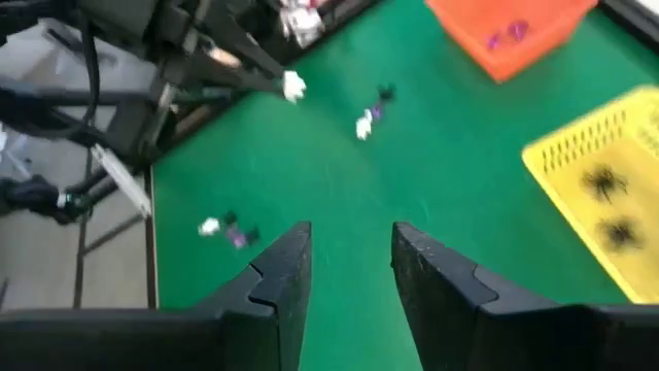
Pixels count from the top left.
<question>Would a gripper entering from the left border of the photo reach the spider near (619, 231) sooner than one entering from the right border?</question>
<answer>no</answer>
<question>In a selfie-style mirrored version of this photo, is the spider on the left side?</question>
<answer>yes</answer>
